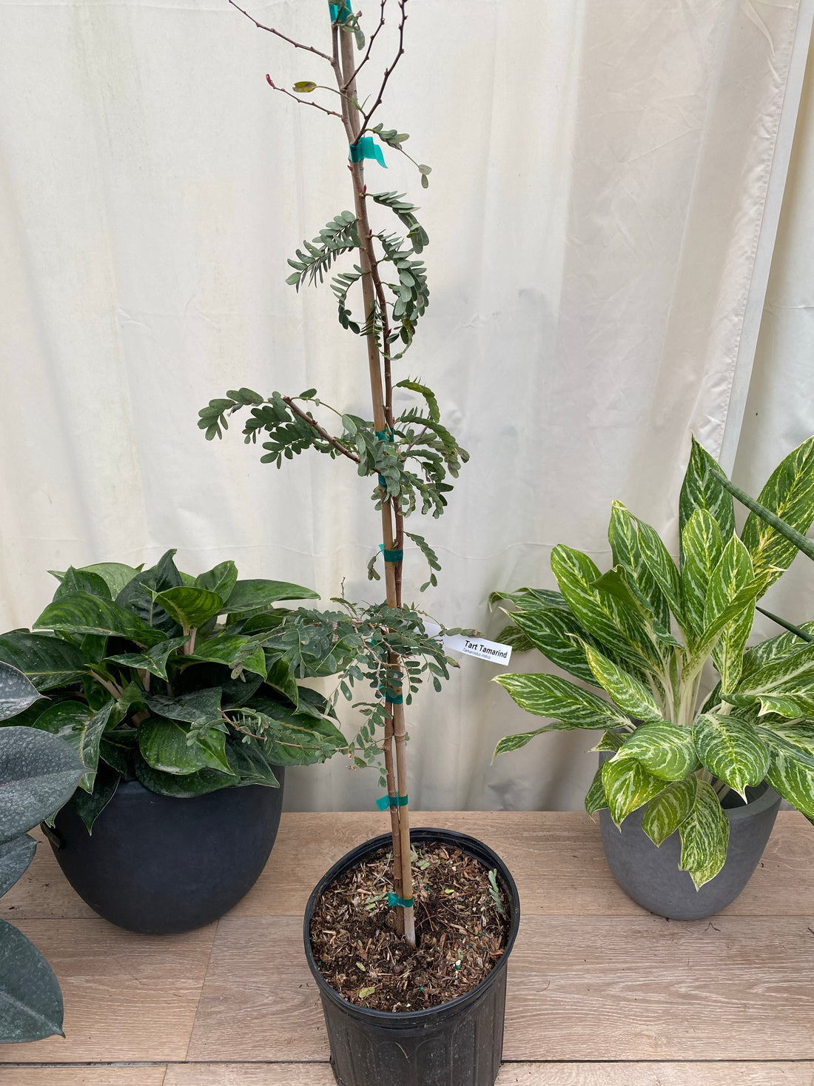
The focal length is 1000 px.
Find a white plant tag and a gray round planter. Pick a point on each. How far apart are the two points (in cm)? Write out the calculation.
White plant tag: at (473, 645), depth ≈ 125.5 cm
Gray round planter: at (662, 862), depth ≈ 124.8 cm
Offset across the image ≈ 35.8 cm
Depth offset = 125.5 - 124.8 = 0.7 cm
Total distance = sqrt(offset across the image^2 + depth offset^2) = sqrt(35.8^2 + 0.7^2) = 35.8 cm
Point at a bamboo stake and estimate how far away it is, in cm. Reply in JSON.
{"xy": [386, 509], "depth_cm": 94.9}
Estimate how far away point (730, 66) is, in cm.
117.6
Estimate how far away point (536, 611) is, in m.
1.291
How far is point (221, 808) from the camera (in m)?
1.208
